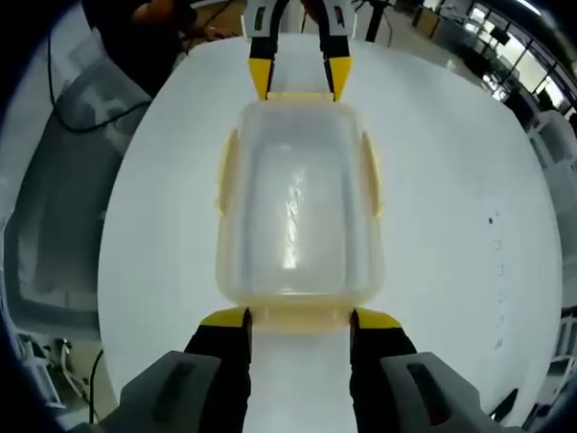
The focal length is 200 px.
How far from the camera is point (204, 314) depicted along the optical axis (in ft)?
0.569

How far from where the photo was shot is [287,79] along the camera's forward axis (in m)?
0.277

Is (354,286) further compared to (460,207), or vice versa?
(460,207)

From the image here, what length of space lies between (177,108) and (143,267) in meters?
0.248

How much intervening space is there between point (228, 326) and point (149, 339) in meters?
0.177

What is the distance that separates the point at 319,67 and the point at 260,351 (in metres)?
0.427

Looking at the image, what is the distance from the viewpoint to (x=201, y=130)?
24.4cm

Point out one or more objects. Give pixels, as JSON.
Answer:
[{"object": "side latches", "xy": [370, 174]}]

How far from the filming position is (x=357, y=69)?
29.6 centimetres

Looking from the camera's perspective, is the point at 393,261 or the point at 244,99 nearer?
the point at 393,261

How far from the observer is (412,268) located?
184 millimetres

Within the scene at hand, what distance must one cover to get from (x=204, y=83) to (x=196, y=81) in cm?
2.7

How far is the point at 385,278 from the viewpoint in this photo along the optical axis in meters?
0.183

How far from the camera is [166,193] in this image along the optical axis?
215 mm

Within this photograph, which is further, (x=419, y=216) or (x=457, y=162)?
(x=457, y=162)

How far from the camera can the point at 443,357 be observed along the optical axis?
0.146 m

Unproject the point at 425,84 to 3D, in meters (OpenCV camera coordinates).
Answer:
(0.293, -0.292, 0.298)

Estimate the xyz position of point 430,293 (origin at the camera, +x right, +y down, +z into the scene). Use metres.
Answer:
(0.158, 0.086, 0.175)
